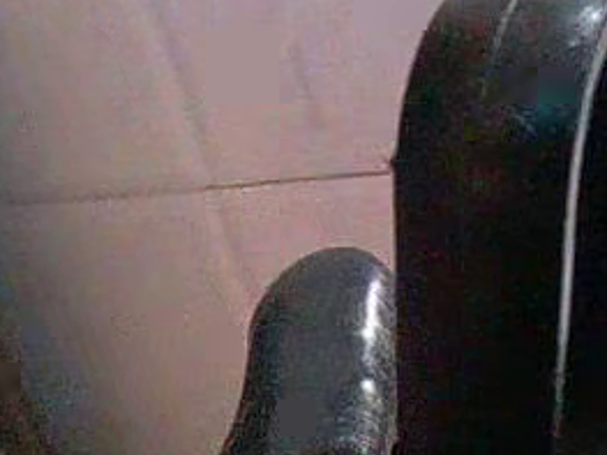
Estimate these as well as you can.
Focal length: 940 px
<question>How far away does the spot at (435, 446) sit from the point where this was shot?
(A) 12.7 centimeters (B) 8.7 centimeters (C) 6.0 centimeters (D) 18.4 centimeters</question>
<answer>C</answer>
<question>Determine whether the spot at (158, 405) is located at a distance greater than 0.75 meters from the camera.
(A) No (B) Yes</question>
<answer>A</answer>
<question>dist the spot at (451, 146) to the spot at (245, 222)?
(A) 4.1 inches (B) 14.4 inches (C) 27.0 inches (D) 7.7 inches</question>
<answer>B</answer>
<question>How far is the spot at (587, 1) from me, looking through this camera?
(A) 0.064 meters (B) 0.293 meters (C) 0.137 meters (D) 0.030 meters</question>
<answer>A</answer>
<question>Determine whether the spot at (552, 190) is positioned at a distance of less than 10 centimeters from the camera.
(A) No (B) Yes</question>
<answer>B</answer>
